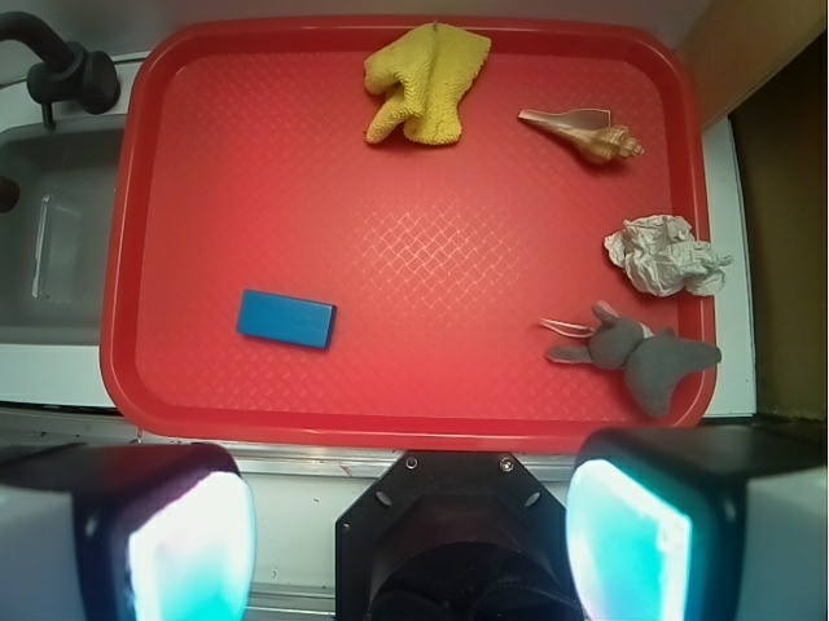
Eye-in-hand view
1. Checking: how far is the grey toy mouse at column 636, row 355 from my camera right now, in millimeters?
272 millimeters or so.
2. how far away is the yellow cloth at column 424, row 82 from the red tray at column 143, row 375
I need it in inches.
It comes to 11.7 inches.
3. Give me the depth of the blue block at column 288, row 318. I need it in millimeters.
Estimated at 302 millimeters.
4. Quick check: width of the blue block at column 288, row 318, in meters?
Around 0.031 meters across.
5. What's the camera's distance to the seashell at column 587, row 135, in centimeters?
30.7 centimeters, roughly.
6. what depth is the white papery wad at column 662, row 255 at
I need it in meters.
The depth is 0.280 meters.
